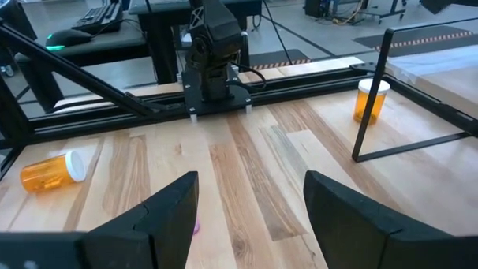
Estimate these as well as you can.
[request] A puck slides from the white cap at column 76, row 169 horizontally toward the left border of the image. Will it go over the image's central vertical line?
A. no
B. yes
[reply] A. no
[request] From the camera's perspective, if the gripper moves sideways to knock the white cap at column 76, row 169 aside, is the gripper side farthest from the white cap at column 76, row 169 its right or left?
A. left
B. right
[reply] B. right
